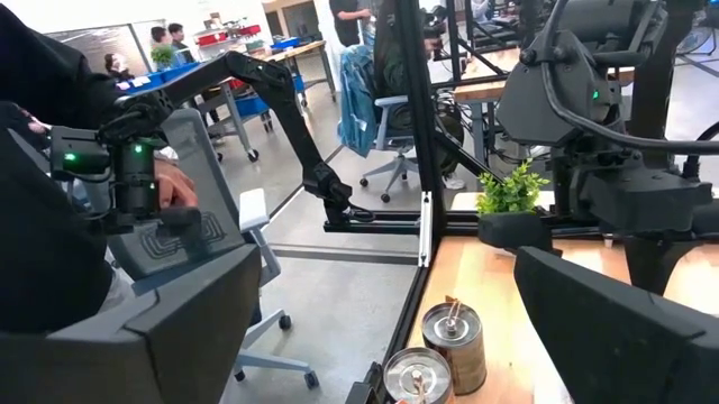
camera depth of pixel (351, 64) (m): 2.3
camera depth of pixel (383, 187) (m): 3.0
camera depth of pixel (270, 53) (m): 4.9
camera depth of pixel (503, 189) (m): 0.6
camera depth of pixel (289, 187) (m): 3.3
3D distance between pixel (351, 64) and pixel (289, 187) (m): 1.4
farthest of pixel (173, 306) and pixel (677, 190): pixel (677, 190)
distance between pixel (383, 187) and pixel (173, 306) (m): 2.9
